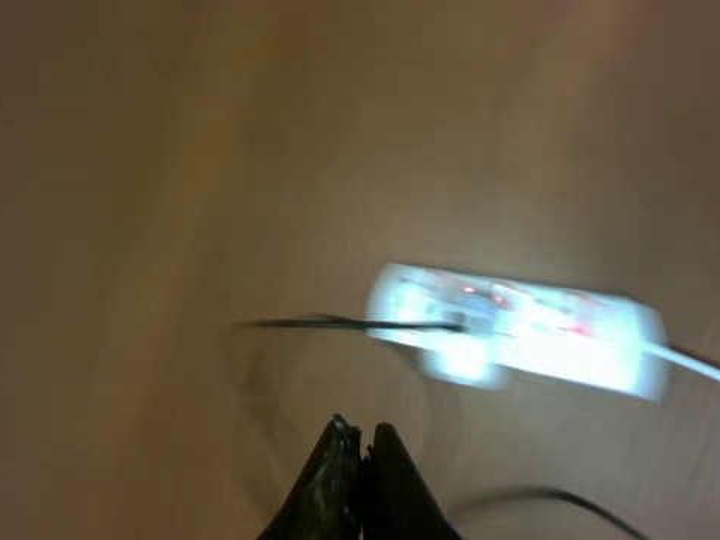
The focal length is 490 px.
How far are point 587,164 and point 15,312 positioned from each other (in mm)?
561

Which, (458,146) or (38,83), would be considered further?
(38,83)

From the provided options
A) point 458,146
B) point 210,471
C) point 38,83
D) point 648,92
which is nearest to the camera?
point 648,92

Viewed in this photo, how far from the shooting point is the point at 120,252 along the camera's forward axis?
561 millimetres

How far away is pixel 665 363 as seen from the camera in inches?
14.00

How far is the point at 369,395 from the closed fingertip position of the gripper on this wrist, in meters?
0.384

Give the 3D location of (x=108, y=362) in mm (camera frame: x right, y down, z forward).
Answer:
(-306, 112, 598)

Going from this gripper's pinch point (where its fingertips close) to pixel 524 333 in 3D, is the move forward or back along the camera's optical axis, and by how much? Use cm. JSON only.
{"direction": "forward", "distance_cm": 29.0}

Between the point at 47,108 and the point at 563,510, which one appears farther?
the point at 47,108

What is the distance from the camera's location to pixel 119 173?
1.746ft

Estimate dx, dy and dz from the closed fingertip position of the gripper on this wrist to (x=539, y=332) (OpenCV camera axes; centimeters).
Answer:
(13.9, 1.4, 28.4)

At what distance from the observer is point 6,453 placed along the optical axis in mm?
536

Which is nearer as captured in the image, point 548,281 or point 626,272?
point 626,272

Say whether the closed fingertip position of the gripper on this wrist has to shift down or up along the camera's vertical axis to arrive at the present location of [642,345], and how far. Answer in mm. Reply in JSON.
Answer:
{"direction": "down", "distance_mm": 22}

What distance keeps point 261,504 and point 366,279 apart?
0.882 ft

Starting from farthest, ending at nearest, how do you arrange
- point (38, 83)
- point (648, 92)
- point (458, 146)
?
point (38, 83) > point (458, 146) > point (648, 92)

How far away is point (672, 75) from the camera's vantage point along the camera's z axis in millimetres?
365

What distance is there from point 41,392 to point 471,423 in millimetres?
467

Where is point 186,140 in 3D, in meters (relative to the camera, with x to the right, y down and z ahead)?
(-0.204, -0.153, 0.575)

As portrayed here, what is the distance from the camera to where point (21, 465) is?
1.823ft

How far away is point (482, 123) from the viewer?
43.3cm

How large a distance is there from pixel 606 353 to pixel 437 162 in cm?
21.8

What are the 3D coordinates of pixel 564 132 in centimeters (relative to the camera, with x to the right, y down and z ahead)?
(17.1, -11.4, 40.0)

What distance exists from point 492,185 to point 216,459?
42.2 centimetres

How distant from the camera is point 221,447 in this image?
21.69 inches

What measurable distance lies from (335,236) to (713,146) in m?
0.327

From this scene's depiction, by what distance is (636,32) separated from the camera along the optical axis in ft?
1.243
